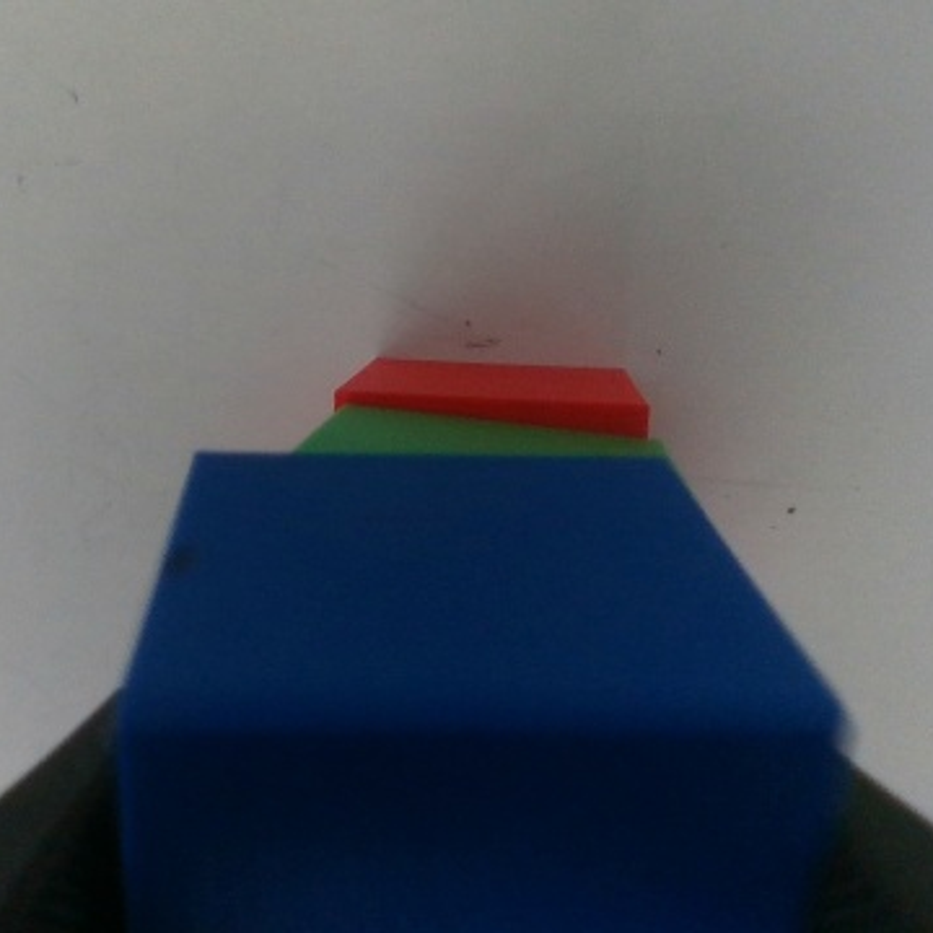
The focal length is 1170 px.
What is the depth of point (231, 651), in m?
0.09
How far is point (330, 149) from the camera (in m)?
0.23
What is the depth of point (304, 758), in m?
0.09
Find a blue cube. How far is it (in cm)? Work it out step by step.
Location: (483, 716)
Edge pixels: (123, 693), (830, 693)
Apparent size = 830 − 123 = 707 px
Real size ≈ 5.4 cm
Depth = focal length × real size / apparent size = 1170 × 5.4 / 707 = 8.9 cm
